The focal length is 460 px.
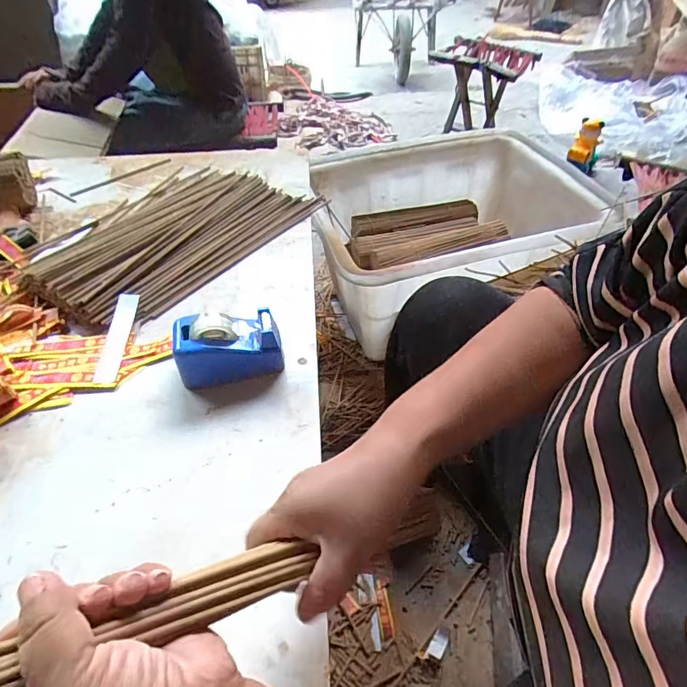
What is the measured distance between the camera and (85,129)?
976 millimetres

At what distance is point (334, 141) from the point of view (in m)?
1.719

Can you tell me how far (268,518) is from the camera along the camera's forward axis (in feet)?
0.862

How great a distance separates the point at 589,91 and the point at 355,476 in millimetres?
2169

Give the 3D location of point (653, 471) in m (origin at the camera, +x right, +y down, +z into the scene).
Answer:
(0.139, 0.057, 0.205)

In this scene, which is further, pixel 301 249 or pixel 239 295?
pixel 301 249

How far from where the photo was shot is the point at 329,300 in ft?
3.750

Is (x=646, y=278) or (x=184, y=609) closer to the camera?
(x=184, y=609)

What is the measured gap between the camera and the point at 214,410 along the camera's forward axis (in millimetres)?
430

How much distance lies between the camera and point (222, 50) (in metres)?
1.029

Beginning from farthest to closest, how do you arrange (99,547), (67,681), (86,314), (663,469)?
(86,314) → (99,547) → (663,469) → (67,681)

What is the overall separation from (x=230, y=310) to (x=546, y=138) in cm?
162.8

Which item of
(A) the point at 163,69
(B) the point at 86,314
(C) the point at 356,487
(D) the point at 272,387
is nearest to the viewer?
(C) the point at 356,487

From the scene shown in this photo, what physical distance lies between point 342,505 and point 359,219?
87.3cm

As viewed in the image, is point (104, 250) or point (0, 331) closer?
point (0, 331)

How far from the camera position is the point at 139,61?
3.394 feet

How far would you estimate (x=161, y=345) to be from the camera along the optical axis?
482 mm

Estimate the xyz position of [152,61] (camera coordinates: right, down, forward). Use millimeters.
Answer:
(-428, -632, 1025)

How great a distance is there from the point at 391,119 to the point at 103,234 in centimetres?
148.1

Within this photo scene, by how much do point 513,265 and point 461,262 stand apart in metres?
0.125

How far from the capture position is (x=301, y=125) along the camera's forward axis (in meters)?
1.727

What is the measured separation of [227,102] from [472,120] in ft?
3.186

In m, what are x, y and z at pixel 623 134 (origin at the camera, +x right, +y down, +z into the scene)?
(0.969, -0.724, 1.585)
